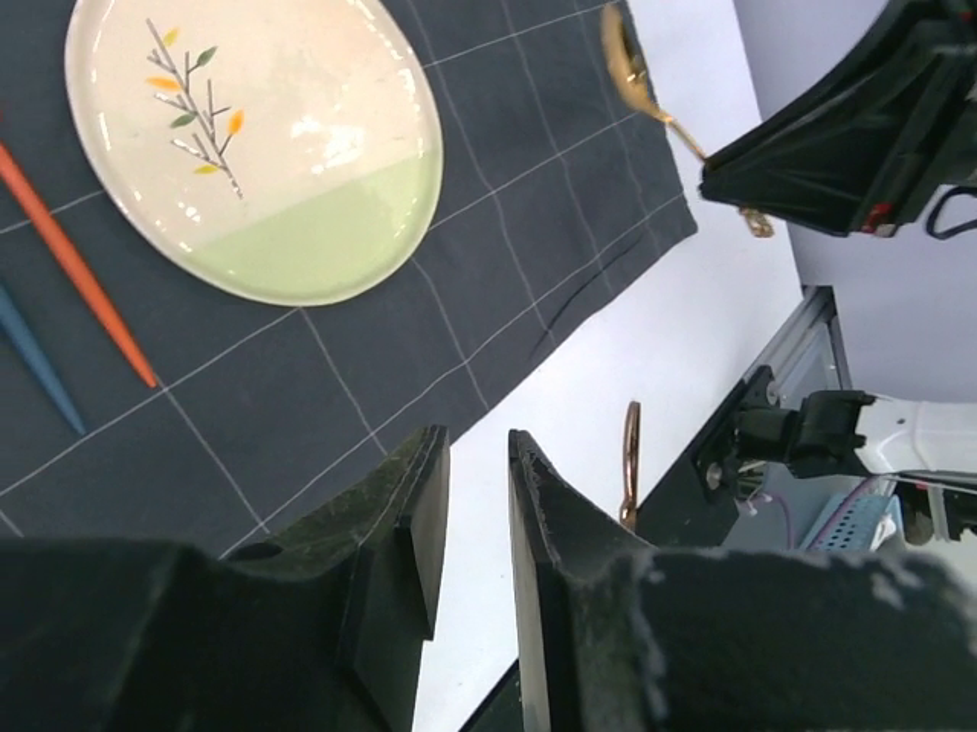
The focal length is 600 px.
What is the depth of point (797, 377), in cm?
80.9
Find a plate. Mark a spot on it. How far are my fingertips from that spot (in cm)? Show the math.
Where the fingertips would meet: pixel (476, 436), depth ≈ 15.0 cm
Plate: pixel (263, 136), depth ≈ 33.5 cm
Ahead = object depth - fingertip depth = 33.5 - 15.0 = 18.5 cm
Right of the fingertips ≈ -12.6 cm
Down from the fingertips ≈ -14.9 cm
Distance = sqrt(ahead^2 + right^2 + down^2) = sqrt(18.5^2 + (-12.6)^2 + (-14.9)^2) = 26.9 cm
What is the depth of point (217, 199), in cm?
32.0
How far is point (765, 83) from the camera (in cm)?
73.8
